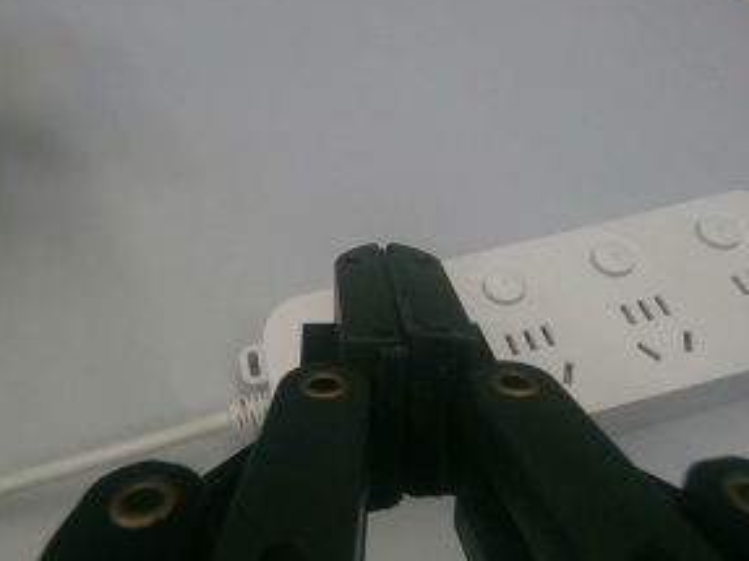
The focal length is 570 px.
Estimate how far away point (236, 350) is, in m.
0.23
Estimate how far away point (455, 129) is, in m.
0.30
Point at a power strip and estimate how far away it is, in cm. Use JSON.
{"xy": [685, 306], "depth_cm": 19.4}
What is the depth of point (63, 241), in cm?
27.5
